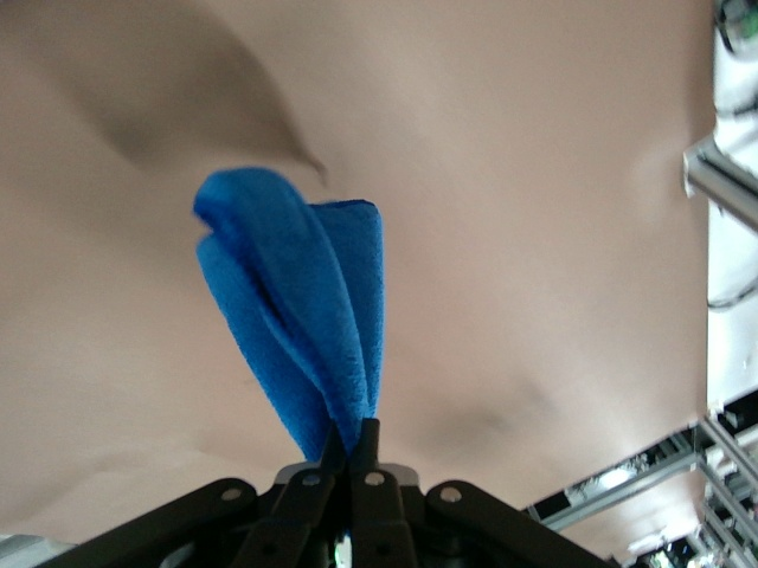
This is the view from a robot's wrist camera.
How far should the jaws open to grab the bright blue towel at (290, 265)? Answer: 6.5 centimeters, roughly.
